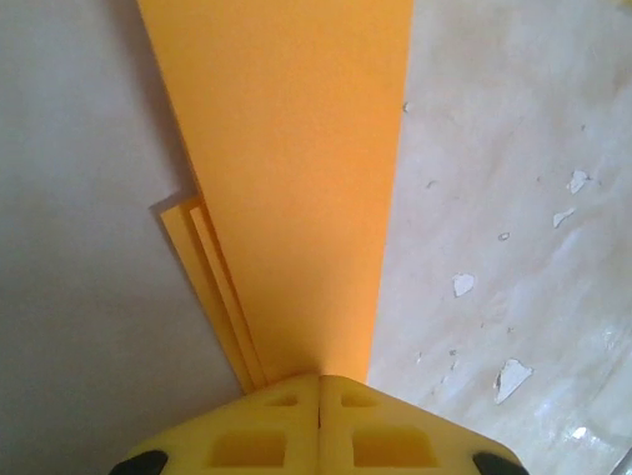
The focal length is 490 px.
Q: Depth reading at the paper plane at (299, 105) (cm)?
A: 7.3
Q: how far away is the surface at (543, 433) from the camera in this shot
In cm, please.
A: 15.8
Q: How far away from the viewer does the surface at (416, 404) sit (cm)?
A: 11.6
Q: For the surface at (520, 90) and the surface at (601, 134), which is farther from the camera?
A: surface at (601, 134)
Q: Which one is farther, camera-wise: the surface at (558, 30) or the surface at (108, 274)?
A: surface at (558, 30)
